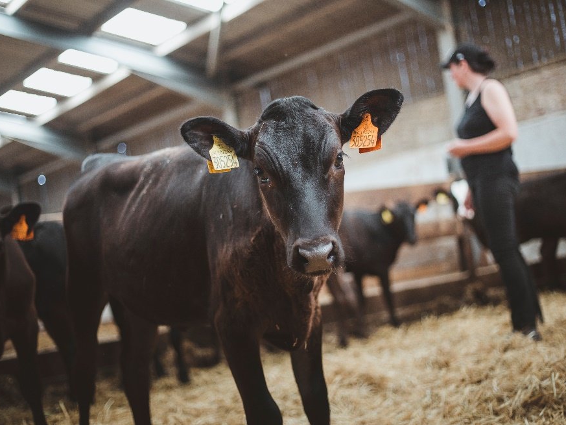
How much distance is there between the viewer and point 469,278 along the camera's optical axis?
727 cm

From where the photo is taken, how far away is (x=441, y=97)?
10.6 meters

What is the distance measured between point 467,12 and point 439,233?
178 inches

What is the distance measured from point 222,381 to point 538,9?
8.01m

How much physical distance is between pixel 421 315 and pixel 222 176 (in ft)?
14.6

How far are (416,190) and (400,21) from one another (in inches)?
163

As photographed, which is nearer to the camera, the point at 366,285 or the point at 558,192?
the point at 558,192

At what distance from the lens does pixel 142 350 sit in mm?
3214

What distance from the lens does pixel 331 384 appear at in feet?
12.1

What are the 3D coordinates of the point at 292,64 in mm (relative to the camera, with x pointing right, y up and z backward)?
(173, 2827, -10359)

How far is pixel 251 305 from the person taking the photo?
2.26 m

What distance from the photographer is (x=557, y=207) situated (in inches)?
263

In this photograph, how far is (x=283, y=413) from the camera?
3.26 meters

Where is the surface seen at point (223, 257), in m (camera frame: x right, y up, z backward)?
(-0.26, -0.20, -2.35)

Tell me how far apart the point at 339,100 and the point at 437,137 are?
84.7 inches

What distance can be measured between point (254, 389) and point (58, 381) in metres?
2.95

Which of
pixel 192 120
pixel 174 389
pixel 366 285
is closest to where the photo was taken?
pixel 192 120

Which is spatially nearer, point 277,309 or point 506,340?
point 277,309

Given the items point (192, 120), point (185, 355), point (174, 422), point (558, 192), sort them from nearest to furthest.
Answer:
point (192, 120) → point (174, 422) → point (185, 355) → point (558, 192)

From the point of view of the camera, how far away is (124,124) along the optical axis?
4.43 m

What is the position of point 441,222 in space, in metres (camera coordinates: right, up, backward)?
(2.33, -0.14, -8.01)

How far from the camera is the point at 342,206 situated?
221 cm

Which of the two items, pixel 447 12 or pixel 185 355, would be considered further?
pixel 447 12
